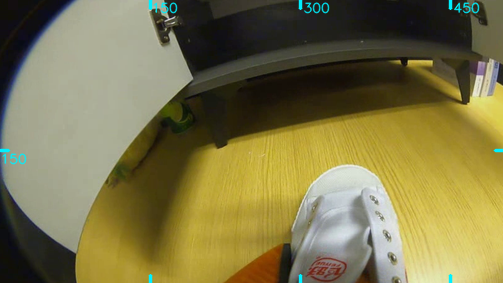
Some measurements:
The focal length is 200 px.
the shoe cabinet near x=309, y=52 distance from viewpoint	0.20 m
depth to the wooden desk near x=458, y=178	0.13 m
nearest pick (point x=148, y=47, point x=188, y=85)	point x=148, y=47
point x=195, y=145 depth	0.36 m
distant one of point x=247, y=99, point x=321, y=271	point x=247, y=99
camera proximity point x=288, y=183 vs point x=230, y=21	point x=288, y=183
